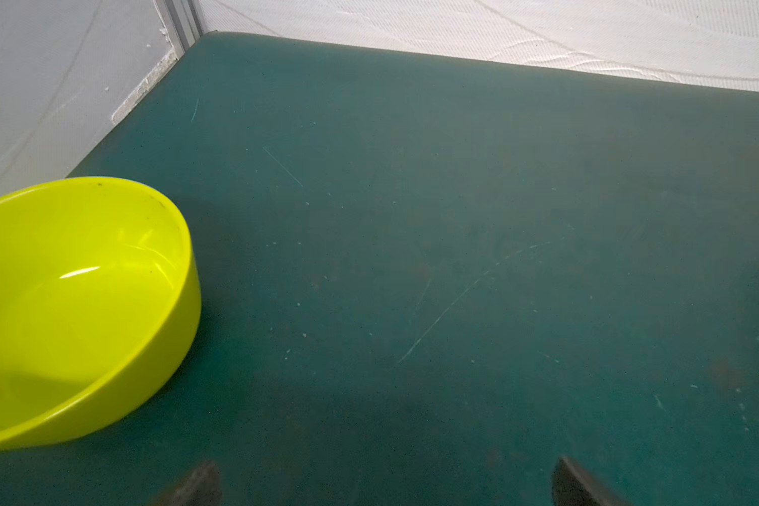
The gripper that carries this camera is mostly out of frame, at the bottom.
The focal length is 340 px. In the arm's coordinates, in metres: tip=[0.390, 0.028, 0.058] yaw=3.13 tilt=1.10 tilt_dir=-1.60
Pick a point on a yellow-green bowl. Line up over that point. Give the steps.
Yellow-green bowl: at (39, 314)
Where the gripper would land: (382, 504)
Offset right in the picture ≈ -0.171 m
Offset up in the picture ≈ 0.076 m
Picture right, in the arm's axes = (cos(yaw), sin(yaw)) = (cos(3.13), sin(3.13)) = (-1.000, 0.012)
Picture up, in the arm's axes = (-sin(yaw), cos(yaw)) = (-0.012, -1.000)
Move = offset right × picture right + offset up × picture up = -0.171 × (-1.000, 0.012) + 0.076 × (-0.012, -1.000) = (0.170, -0.078) m
New position = tip + move = (0.390, 0.028) + (0.170, -0.078) = (0.560, -0.050) m
Length of the move = √(0.170² + (-0.078)²) = 0.187 m
Lined up before moving (within 0.02 m)? 0.187 ≥ 0.02, so no
